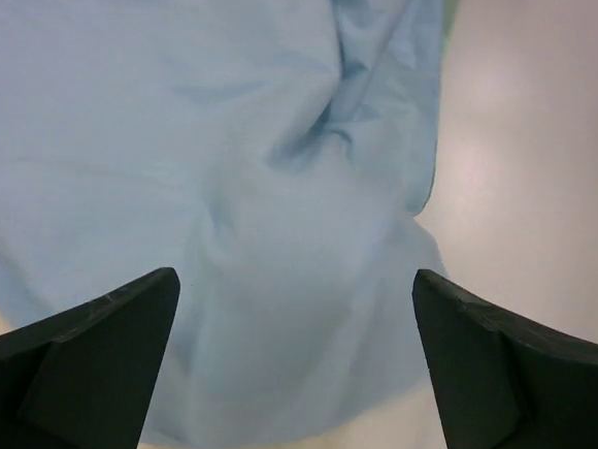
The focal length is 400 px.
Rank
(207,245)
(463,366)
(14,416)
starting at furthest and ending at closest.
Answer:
(207,245), (463,366), (14,416)

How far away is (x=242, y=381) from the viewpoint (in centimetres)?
31.7

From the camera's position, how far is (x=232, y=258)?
1.038ft

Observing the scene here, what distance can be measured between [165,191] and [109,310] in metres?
0.247

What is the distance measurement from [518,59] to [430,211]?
182 millimetres

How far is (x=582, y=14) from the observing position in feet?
1.348

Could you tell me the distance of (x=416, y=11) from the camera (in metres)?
0.390

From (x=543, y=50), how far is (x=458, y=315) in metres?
0.420

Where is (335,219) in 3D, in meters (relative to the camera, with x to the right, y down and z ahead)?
(0.030, -0.004, 0.330)

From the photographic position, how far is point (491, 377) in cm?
8.6

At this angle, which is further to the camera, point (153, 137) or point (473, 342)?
point (153, 137)

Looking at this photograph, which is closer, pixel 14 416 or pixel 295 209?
pixel 14 416

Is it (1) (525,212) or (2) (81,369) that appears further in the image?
(1) (525,212)

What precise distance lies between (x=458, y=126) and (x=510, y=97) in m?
0.064

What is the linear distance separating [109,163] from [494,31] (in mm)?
391

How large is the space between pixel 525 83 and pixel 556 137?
0.210 feet

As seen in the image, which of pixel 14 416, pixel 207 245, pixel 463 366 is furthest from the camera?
pixel 207 245

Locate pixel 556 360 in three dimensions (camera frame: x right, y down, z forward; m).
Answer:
(0.042, 0.022, 0.064)

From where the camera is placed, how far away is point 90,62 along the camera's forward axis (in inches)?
13.95

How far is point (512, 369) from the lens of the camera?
77 mm

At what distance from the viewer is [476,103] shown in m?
0.400

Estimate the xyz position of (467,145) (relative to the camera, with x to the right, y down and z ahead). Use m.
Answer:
(0.168, -0.079, 0.398)

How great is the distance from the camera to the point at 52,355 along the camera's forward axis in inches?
3.14
